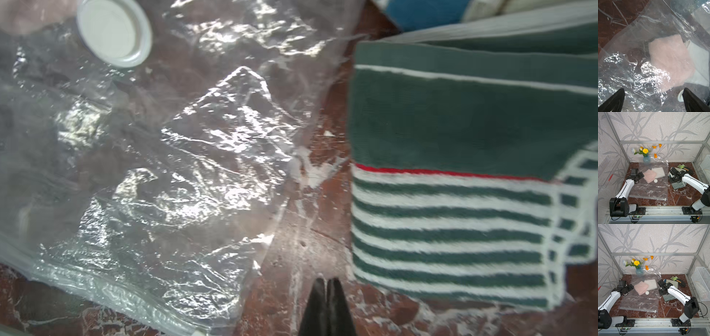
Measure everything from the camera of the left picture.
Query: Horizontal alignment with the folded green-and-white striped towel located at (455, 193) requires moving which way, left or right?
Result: right
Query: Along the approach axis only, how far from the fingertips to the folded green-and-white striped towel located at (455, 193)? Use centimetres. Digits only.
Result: 9.0
